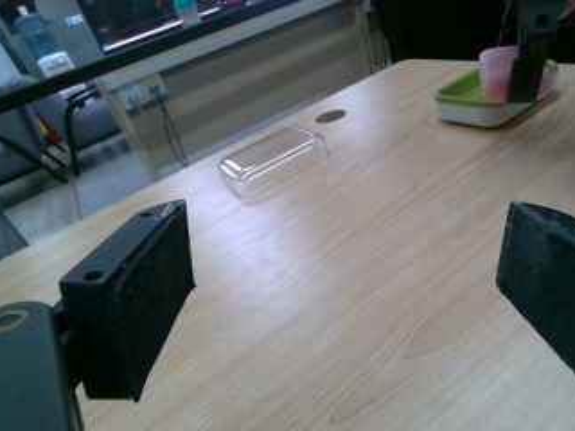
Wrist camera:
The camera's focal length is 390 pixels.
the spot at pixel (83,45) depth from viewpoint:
237.2 centimeters.
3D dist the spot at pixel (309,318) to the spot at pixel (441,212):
15.2 centimeters.
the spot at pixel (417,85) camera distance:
59.9 centimeters.
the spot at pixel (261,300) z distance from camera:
32.4 centimeters.
